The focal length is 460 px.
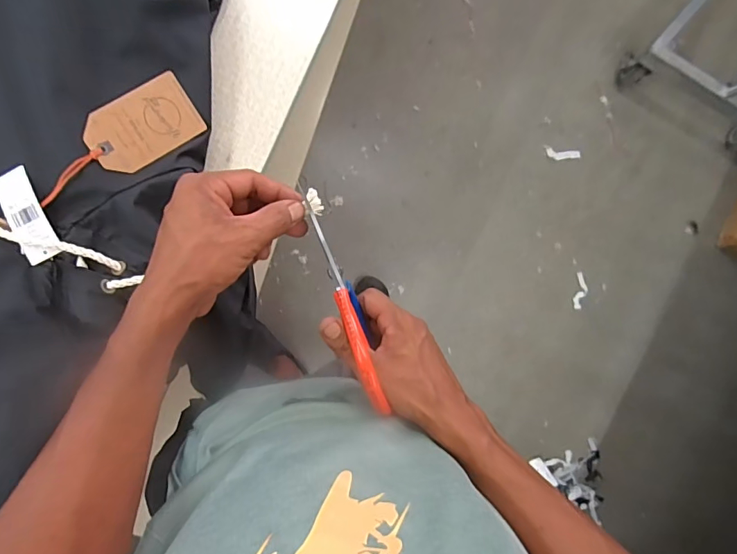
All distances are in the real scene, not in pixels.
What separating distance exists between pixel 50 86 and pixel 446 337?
1122 mm

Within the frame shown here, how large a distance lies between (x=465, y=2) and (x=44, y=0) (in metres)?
1.203

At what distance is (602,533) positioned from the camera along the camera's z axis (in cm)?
31.7

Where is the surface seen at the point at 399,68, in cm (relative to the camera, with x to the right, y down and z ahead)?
(7.4, -55.7, 131.5)

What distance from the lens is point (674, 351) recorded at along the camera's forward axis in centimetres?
147.2

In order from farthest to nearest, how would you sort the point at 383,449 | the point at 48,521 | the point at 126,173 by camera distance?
the point at 126,173 → the point at 383,449 → the point at 48,521

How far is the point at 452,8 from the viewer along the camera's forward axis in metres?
1.332

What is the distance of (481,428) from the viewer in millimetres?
349

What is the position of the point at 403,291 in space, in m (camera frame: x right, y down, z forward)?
(0.092, 0.049, 1.307)

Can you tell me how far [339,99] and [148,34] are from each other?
888mm

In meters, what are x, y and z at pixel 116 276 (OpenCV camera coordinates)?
(-0.228, 0.000, 0.389)

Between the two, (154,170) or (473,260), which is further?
(473,260)

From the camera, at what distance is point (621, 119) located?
143.4cm

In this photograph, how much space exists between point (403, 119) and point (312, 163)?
0.955 ft

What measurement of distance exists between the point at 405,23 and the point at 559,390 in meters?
1.133

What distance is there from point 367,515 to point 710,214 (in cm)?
163.9

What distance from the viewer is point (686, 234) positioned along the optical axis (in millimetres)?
1474

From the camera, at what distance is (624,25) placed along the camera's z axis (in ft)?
4.682

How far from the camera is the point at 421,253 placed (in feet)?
4.369

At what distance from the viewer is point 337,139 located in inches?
49.32

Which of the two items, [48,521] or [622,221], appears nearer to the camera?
[48,521]

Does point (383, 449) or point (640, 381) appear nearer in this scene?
point (383, 449)

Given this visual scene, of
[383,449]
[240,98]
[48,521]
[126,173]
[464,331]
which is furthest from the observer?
[464,331]
